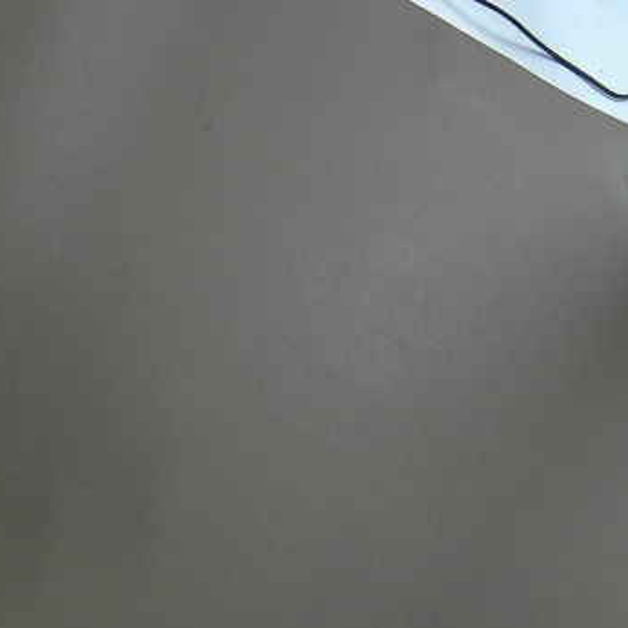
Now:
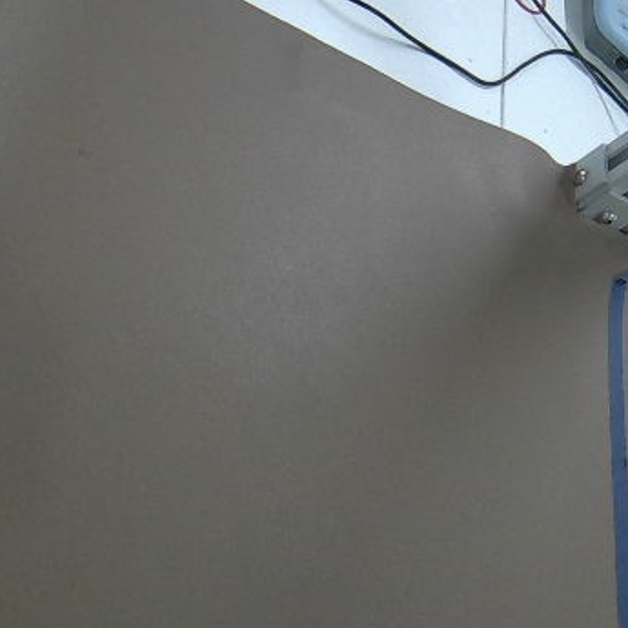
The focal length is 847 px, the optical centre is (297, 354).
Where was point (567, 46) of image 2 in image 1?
out of view
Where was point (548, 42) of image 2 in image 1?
out of view
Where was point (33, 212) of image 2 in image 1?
[154, 185]
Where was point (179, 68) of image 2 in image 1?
[311, 47]
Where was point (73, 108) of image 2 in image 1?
[201, 81]
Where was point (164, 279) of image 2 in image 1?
[286, 266]
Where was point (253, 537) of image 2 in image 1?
[368, 554]
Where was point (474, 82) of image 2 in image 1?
[605, 94]
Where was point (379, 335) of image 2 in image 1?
[512, 344]
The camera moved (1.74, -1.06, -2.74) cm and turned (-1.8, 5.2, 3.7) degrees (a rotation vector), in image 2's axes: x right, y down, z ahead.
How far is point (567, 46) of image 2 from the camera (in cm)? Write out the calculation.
Match in image 1: out of view, so can't triangulate
Depth ≈ 70.8 cm
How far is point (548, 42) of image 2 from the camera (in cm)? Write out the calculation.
Match in image 1: out of view, so can't triangulate
Depth ≈ 69.8 cm
